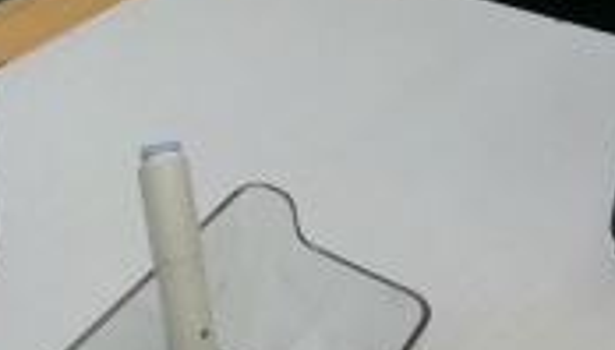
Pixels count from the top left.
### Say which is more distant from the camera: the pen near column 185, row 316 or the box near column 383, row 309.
the box

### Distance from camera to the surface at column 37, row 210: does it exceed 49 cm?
no

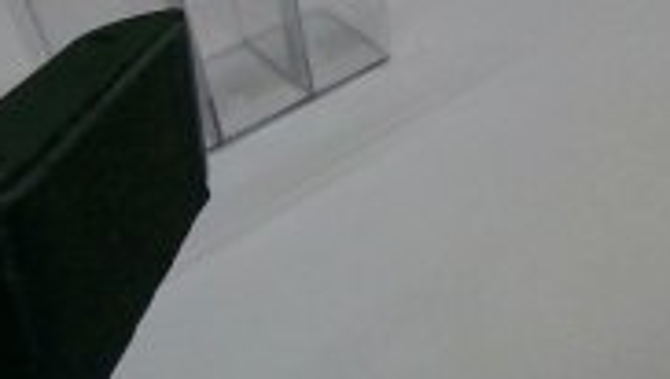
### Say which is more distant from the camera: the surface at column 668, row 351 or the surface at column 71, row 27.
the surface at column 71, row 27

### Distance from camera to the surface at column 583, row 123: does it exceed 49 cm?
no

